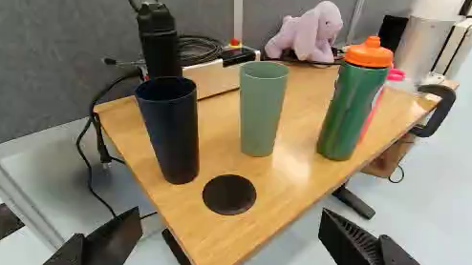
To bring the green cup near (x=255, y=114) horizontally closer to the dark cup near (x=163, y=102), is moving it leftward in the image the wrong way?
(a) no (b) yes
a
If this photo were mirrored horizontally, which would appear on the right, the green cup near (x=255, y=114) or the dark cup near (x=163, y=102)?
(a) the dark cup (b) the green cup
a
